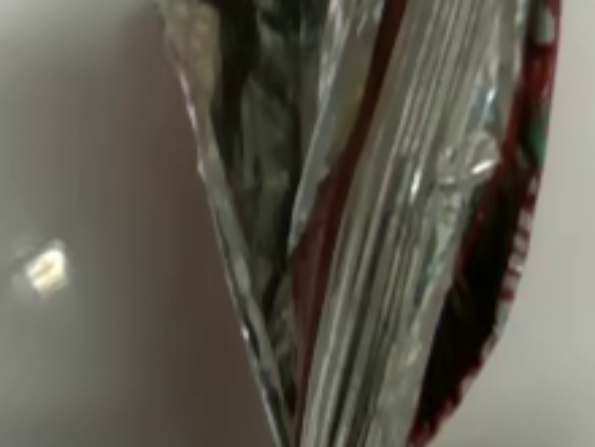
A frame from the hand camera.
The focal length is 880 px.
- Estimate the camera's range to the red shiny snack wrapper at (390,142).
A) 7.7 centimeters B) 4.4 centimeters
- A)
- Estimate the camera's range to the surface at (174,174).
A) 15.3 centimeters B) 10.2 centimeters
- B)
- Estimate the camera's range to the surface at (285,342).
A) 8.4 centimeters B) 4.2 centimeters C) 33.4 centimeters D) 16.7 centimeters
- A)
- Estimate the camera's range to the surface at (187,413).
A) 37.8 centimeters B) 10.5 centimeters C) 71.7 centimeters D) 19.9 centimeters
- B)
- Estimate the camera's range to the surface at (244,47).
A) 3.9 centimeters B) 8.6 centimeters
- B)
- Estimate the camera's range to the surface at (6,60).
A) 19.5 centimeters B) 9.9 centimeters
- B)
